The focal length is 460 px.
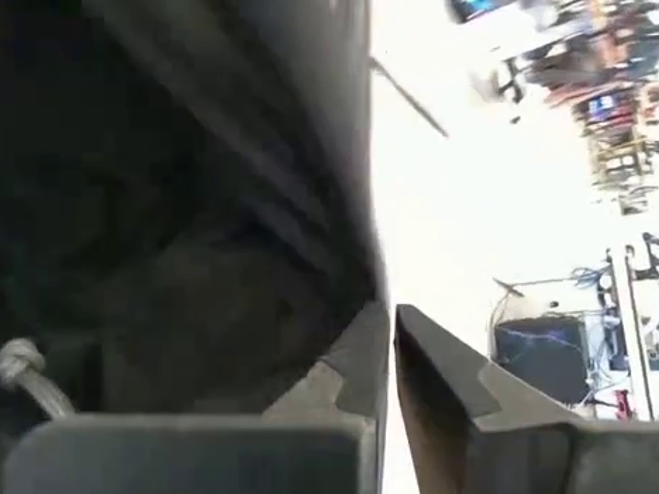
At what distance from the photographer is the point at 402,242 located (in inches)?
81.96

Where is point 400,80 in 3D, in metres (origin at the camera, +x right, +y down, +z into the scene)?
(0.367, -0.854, 2.318)

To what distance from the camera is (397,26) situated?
7.914 feet

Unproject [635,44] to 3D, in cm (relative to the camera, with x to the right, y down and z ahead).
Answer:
(223.2, -147.8, 318.5)

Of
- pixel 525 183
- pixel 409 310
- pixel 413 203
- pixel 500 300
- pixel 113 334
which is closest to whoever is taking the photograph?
pixel 409 310

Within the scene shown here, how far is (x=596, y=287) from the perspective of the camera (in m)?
2.812

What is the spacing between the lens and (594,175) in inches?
159.91

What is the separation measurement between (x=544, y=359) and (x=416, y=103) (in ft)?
5.528

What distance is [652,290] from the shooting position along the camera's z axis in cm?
255.1

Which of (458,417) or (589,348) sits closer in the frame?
(458,417)

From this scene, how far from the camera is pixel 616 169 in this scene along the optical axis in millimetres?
3967

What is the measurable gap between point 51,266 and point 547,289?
3617mm

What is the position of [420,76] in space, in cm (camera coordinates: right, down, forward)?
(51.6, -96.4, 254.7)

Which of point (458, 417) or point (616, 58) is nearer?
point (458, 417)

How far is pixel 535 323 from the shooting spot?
276.5 cm

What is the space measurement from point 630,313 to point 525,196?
1.660m

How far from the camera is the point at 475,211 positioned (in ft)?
9.625

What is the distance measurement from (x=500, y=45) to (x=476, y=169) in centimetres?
108.0

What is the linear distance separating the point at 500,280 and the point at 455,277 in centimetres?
76.9

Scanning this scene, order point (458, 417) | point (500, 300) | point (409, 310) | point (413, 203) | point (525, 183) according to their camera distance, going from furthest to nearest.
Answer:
point (525, 183)
point (500, 300)
point (413, 203)
point (409, 310)
point (458, 417)

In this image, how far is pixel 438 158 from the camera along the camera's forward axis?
8.449ft

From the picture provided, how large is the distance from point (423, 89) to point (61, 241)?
2.571 metres

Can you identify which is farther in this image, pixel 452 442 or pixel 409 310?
pixel 409 310
